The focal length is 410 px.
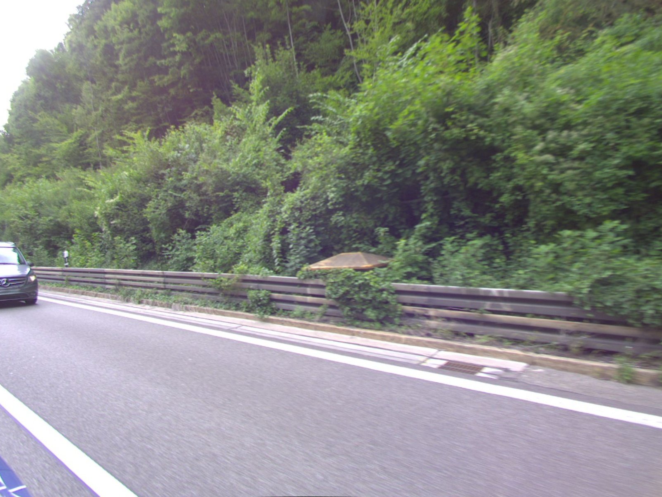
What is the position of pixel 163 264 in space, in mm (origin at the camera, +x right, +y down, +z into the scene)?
(-6083, 559, 14706)

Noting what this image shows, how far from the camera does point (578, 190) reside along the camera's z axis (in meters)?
6.33

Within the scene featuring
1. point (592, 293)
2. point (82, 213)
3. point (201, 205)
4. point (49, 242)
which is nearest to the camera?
point (592, 293)

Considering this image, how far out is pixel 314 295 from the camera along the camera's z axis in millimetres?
8060

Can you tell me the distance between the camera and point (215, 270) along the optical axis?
11230mm

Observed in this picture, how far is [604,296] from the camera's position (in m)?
5.04

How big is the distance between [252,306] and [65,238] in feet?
56.5

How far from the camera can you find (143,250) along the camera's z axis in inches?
616

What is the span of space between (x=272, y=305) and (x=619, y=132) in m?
6.55

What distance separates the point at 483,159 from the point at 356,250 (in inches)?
128

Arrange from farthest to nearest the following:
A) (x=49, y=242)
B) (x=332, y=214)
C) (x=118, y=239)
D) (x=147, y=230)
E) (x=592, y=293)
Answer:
(x=49, y=242), (x=118, y=239), (x=147, y=230), (x=332, y=214), (x=592, y=293)

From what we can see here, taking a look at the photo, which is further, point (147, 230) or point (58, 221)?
point (58, 221)

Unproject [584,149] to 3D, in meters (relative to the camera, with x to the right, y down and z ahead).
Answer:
(3.71, -1.41, 6.23)

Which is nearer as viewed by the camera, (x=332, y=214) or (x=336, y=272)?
(x=336, y=272)

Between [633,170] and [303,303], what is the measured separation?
571 centimetres

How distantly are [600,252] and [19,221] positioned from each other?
26.9 meters

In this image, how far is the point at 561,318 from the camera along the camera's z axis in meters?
5.44

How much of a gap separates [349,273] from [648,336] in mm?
4132

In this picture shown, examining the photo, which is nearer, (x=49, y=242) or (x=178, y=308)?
(x=178, y=308)

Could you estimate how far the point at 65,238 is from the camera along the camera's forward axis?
21037 millimetres

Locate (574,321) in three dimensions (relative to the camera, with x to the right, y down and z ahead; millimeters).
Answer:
(3004, 875, 5271)

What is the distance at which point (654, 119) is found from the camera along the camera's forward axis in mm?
6087

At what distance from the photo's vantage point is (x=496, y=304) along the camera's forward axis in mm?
5890
